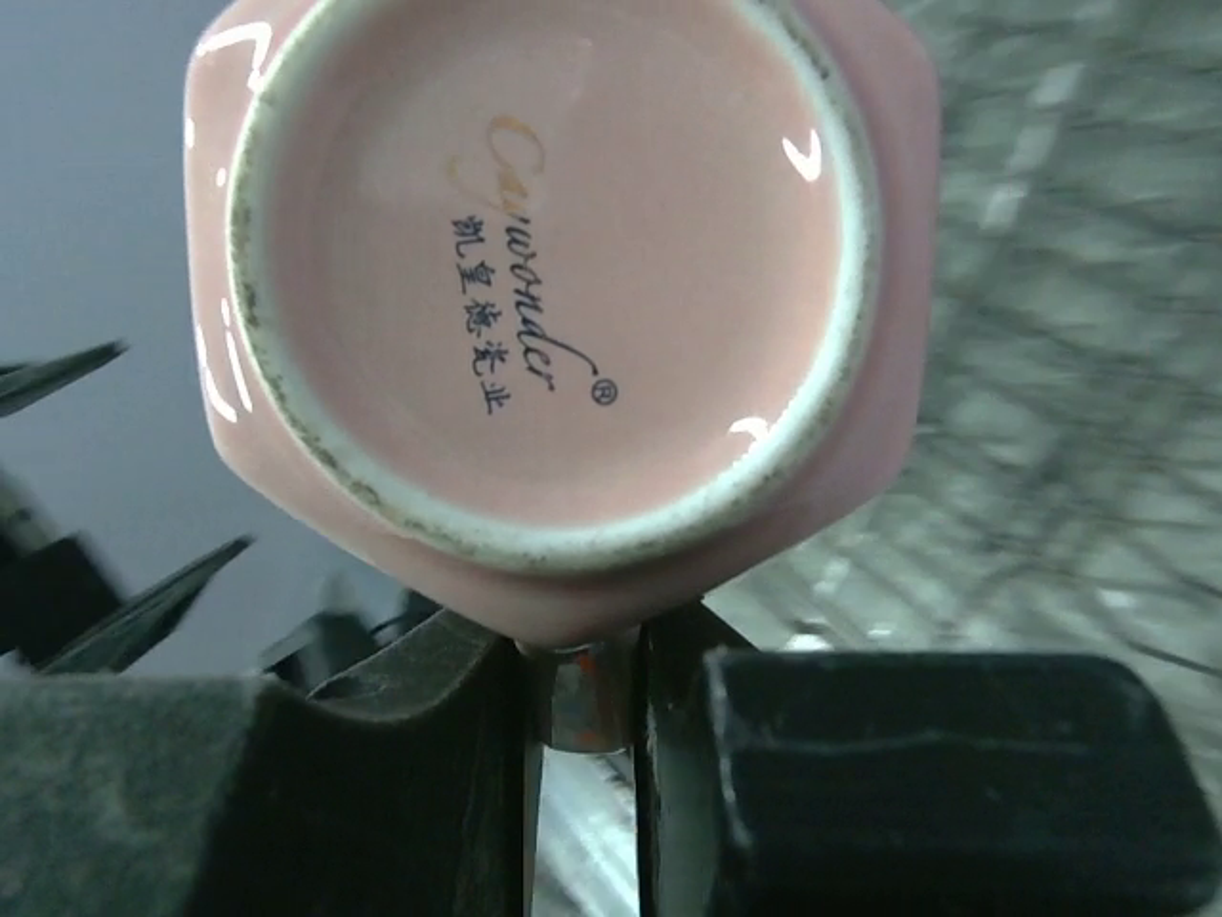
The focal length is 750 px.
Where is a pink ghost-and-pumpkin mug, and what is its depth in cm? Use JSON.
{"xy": [562, 276], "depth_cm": 6.3}
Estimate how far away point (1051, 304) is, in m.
0.33
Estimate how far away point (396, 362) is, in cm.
6.4
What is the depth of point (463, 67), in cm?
6.2
